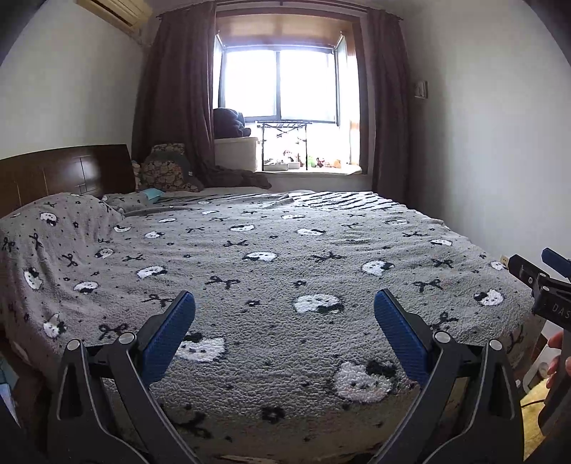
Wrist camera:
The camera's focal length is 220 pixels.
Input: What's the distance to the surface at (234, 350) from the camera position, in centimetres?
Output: Estimated at 28.7 cm.
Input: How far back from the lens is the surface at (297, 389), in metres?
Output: Close to 0.227 m.
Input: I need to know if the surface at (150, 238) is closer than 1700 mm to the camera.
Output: Yes.
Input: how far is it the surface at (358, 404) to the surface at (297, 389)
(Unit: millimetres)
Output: ~83 mm
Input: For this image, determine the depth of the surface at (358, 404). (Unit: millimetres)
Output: 201 mm.
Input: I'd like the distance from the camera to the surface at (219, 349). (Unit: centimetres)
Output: It's 28.7 cm away.
